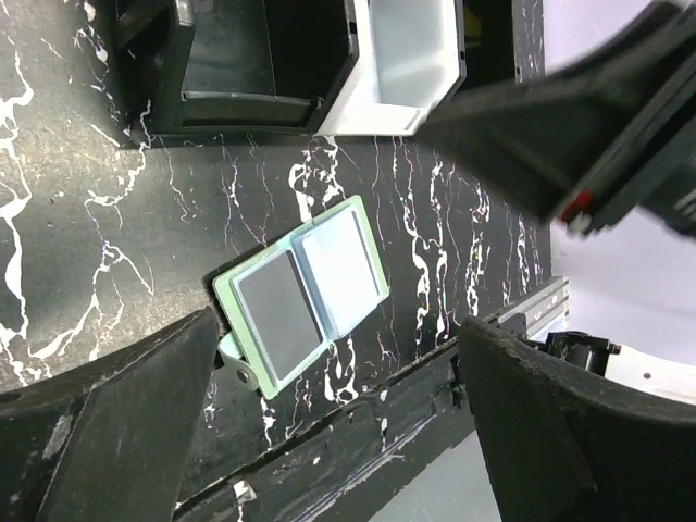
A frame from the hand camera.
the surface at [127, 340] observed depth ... 0.25 m
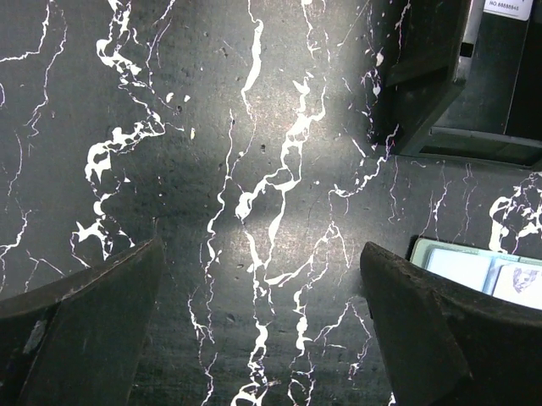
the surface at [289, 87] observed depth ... 0.24 m
